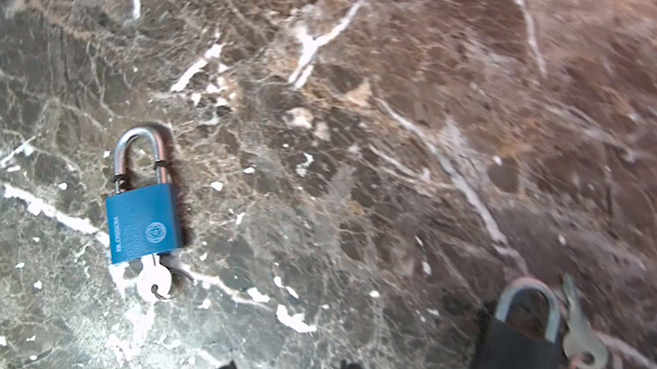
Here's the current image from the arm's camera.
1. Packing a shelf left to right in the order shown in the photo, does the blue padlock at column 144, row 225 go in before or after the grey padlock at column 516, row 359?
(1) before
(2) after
(1) before
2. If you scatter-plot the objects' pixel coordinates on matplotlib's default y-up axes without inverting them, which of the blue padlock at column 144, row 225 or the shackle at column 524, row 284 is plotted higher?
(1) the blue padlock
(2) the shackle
(2) the shackle
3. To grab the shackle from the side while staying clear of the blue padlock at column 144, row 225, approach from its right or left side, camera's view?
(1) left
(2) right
(2) right
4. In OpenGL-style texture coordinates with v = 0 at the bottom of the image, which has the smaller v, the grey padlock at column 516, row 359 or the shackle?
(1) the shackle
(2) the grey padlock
(2) the grey padlock
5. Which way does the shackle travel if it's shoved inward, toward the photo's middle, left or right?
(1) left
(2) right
(1) left
